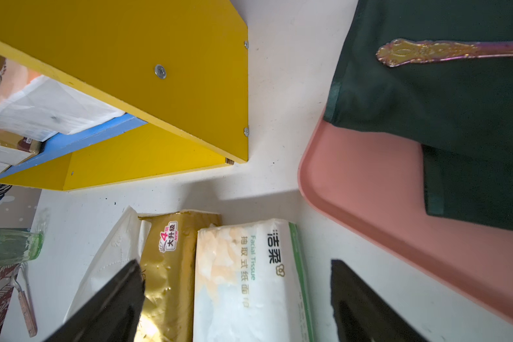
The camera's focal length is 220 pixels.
[request] Relative move from jaws to the white tissue pack at <250, 303>? No need to be exact.
[reply] Right: 12 mm, then down: 81 mm, then forward: 34 mm
[request] Give the horizontal offset in the image from the fingertips to the pink tray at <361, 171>. No need to be exact.
[reply] Right: 112 mm
[request] How far must you still advance to be level with the pink tray? No need to be exact.
[reply] Approx. 102 mm
